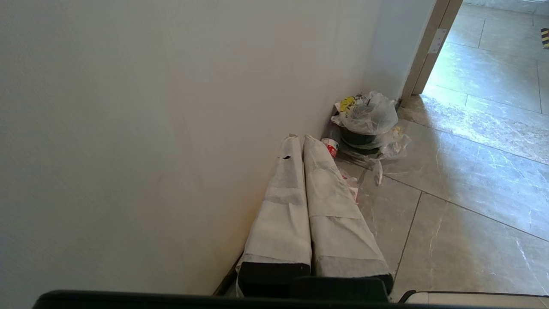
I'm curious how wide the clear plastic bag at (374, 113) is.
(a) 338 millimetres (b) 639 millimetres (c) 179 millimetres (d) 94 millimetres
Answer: (c) 179 millimetres
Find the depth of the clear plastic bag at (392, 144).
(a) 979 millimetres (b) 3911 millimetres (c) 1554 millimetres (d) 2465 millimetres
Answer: (a) 979 millimetres
